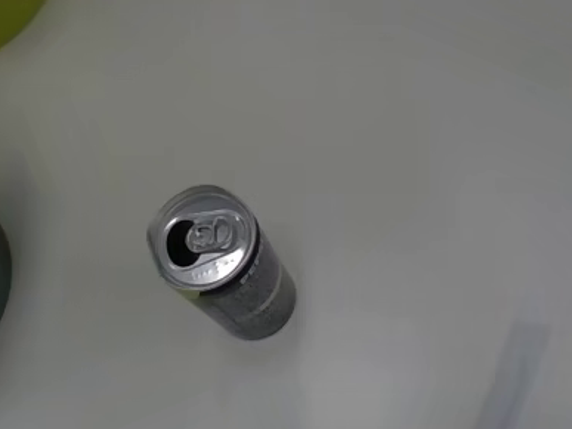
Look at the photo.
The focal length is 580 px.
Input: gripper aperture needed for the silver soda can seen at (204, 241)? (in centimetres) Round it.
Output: A grasp on the silver soda can seen at (204, 241) requires a jaw opening of about 5 centimetres.
